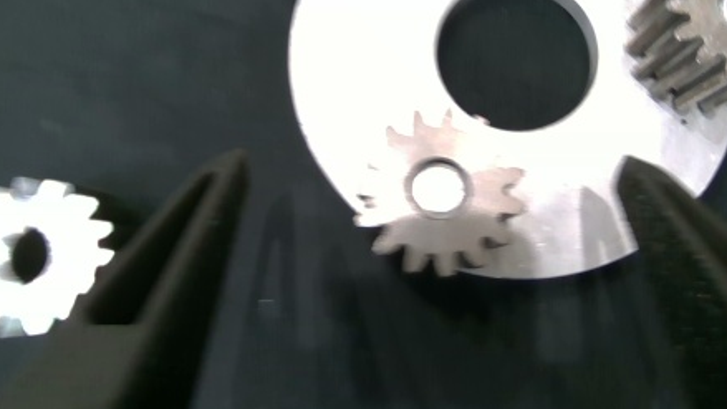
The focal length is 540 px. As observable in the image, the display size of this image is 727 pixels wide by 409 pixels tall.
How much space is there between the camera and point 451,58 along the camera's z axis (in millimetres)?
170

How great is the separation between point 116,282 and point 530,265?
0.112 meters

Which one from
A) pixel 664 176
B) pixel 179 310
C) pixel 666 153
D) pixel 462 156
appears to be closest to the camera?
pixel 179 310

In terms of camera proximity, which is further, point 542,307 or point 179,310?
point 542,307

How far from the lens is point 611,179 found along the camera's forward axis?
157 mm

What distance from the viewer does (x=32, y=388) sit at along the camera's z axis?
0.071m

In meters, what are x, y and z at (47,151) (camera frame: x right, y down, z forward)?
(-0.101, -0.017, 0.175)

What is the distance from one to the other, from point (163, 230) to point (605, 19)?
0.470 feet

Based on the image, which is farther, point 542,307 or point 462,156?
point 542,307

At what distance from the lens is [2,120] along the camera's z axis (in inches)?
6.96

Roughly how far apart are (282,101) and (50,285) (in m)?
0.083

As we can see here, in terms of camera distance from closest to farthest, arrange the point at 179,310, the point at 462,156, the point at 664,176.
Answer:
1. the point at 179,310
2. the point at 664,176
3. the point at 462,156

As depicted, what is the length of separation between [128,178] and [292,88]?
0.059 metres

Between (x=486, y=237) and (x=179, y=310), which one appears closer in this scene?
(x=179, y=310)

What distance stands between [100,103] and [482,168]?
12.4 cm

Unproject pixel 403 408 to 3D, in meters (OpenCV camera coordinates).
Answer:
(0.012, 0.059, 0.159)

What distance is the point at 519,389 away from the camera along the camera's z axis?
157mm

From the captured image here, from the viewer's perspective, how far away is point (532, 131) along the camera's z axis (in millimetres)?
159

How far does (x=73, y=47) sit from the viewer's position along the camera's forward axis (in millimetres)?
179

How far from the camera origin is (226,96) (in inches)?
6.83

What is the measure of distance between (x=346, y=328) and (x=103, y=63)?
0.382ft

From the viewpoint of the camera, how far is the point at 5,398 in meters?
0.069

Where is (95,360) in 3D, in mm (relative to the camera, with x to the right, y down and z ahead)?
(-36, 21, 74)
